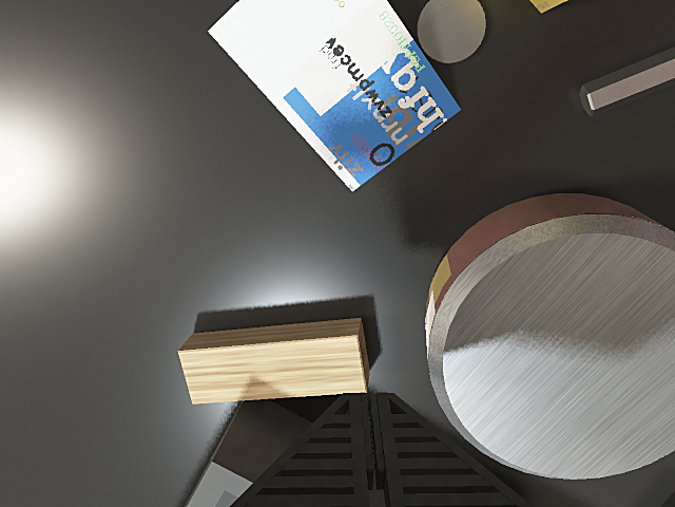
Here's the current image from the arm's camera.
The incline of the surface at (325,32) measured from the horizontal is 20 degrees.
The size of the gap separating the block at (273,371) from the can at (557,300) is 2.3 centimeters.
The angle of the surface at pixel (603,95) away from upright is 90 degrees.
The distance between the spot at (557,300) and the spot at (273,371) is 9.6 centimeters.
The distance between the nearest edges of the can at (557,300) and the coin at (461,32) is 4.6 centimeters.
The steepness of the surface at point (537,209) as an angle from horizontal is 90 degrees.
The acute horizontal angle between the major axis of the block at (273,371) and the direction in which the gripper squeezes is 9 degrees.
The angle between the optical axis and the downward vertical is 20 degrees.
